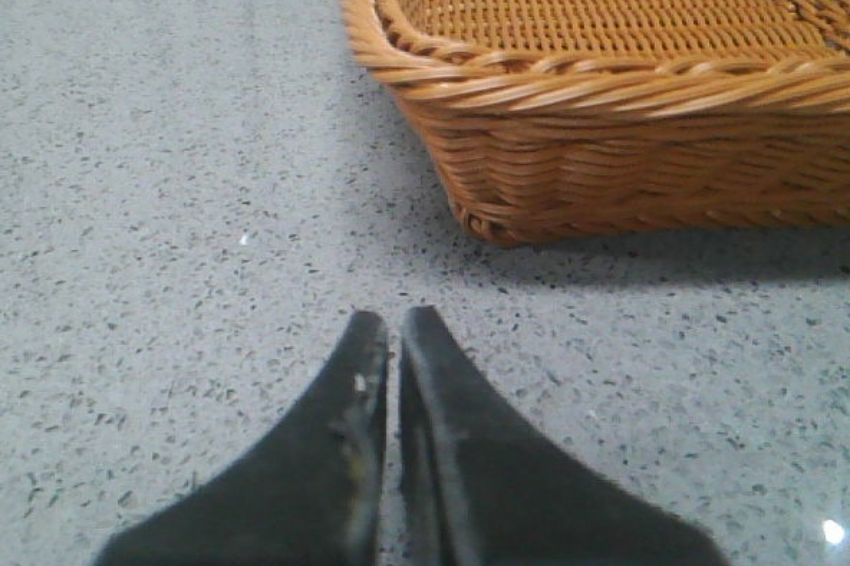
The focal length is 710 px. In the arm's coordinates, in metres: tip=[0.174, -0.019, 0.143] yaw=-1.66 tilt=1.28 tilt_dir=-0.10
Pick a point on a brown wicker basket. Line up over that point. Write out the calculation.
Brown wicker basket: at (606, 94)
Where the gripper would land: (378, 520)
Offset right in the image ~ 0.044 m
Offset up in the image ~ 0.057 m
Image right, in the arm's axes = (cos(yaw), sin(yaw)) = (cos(-1.66), sin(-1.66)) = (-0.089, -0.996)
Image up, in the arm's axes = (-sin(yaw), cos(yaw)) = (0.996, -0.089)
Move = offset right * image right + offset up * image up = 0.044 * (-0.089, -0.996) + 0.057 * (0.996, -0.089) = (0.053, -0.049) m
New position = tip + move = (0.174, -0.019) + (0.053, -0.049) = (0.227, -0.068) m
Length of the move = sqrt(0.053**2 + (-0.049)**2) = 0.072 m
Lined up to begin with (within 0.02 m)? 0.072 >= 0.02, so no
